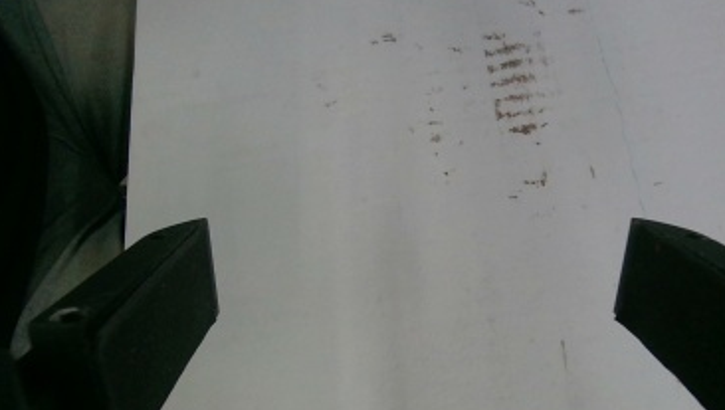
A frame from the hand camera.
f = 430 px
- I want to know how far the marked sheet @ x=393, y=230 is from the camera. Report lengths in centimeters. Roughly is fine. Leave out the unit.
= 25
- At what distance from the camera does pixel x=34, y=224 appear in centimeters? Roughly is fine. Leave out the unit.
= 34
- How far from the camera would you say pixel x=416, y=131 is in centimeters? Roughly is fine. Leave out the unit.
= 26
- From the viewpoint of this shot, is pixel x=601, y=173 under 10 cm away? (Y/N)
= N
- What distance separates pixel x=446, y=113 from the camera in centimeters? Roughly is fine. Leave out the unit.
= 26
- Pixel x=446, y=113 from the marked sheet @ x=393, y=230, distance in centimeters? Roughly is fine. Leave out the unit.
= 8
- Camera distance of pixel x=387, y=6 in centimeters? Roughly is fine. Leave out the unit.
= 28
